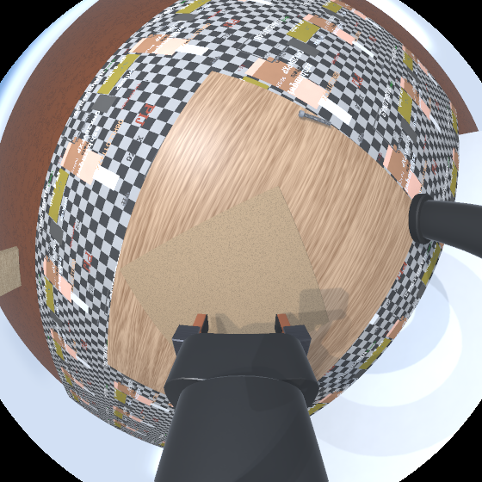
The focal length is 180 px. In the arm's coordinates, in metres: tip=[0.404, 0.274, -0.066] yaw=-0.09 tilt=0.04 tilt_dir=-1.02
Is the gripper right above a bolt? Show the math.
Bolt: pixel (313, 117)
Spot straight below the gripper: (241, 306)
Gap right in the image ≈ 0.090 m
Gap up in the image ≈ 0.233 m
Image right, in the arm's axes = (cos(yaw), sin(yaw)) = (cos(-0.09), sin(-0.09)) = (0.996, -0.090)
Image up, in the arm's axes = (-sin(yaw), cos(yaw)) = (0.090, 0.996)
Move = gap right * image right + gap up * image up = 0.090 * (0.996, -0.090) + 0.233 * (0.090, 0.996) = (0.111, 0.224) m
Goal = tip + move = (0.404, 0.274) + (0.111, 0.224) = (0.515, 0.498) m
Distance to move = sqrt(0.111^2 + 0.224^2) = 0.250 m
Lined up (within 0.02 m)? 0.250 >= 0.02, so no
